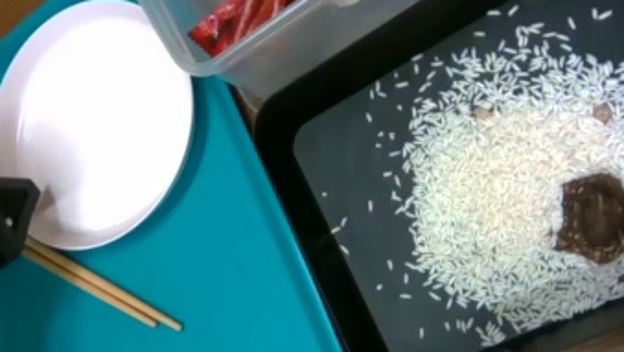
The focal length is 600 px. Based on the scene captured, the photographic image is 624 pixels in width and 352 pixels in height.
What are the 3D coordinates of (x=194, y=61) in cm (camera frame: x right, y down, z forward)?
(-6.1, -5.8, 30.7)

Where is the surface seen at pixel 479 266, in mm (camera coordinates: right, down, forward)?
(89, 50, 343)

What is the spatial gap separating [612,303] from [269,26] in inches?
8.52

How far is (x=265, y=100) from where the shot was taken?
1.186ft

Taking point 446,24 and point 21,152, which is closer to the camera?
point 446,24

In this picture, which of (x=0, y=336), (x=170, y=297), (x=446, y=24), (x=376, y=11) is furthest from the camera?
(x=0, y=336)

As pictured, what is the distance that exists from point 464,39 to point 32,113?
321 millimetres

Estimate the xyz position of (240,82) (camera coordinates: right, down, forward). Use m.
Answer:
(-0.041, -0.052, 0.340)

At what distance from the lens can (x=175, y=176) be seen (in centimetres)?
39.8

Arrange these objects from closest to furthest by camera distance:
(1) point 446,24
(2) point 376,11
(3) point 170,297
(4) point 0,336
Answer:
(2) point 376,11, (1) point 446,24, (3) point 170,297, (4) point 0,336

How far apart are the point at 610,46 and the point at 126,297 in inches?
12.75

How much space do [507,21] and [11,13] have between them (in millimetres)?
390

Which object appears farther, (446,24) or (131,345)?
(131,345)

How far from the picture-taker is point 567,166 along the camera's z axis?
13.32 inches

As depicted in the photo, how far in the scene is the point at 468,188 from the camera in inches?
13.84

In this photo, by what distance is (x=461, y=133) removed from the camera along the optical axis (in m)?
0.358

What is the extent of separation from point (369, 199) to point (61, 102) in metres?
0.253

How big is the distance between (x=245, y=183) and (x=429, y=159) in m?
0.116

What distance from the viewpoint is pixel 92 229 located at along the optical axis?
419 millimetres

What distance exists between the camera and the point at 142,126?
42.2 cm

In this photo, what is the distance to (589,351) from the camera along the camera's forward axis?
0.323m

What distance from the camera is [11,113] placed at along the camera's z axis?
453mm

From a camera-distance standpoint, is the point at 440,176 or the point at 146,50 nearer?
the point at 440,176
